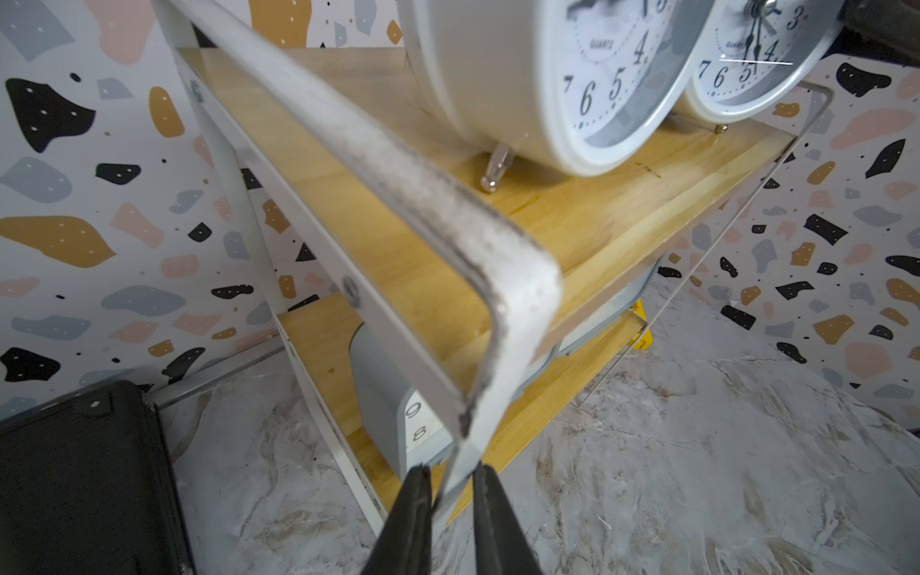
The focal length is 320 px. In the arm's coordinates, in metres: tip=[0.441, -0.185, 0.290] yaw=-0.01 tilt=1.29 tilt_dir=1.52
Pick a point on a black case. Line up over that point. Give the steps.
Black case: pixel (91, 516)
Spot straight below the gripper: (455, 481)
Error right in the image ≈ -0.249 m
Error up in the image ≈ 0.037 m (measured in the arm's xy plane; from this camera angle, the point appears below the landing spot)
Image right, in the arm's axes = (cos(yaw), sin(yaw)) = (cos(-0.01), sin(-0.01)) = (1.000, -0.010)
Image up, in the arm's axes = (-sin(yaw), cos(yaw)) = (0.010, 1.000)
Move = error right × image right + error up × image up = -0.249 × (1.000, -0.010) + 0.037 × (0.010, 1.000) = (-0.249, 0.039) m
Target = tip + move = (0.441, -0.185) + (-0.249, 0.039) = (0.192, -0.146) m
Distance to move = √((-0.249)² + 0.039²) = 0.252 m
Lined up to begin with (within 0.02 m)? 0.252 ≥ 0.02, so no
